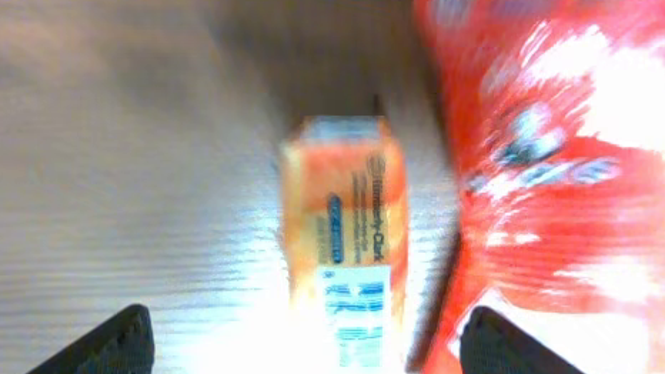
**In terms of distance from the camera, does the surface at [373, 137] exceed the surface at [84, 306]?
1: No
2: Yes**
1

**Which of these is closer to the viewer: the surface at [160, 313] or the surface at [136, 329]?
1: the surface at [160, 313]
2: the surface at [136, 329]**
2

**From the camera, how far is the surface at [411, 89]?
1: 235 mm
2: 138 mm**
2

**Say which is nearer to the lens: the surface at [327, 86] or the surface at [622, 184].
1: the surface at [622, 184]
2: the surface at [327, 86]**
1

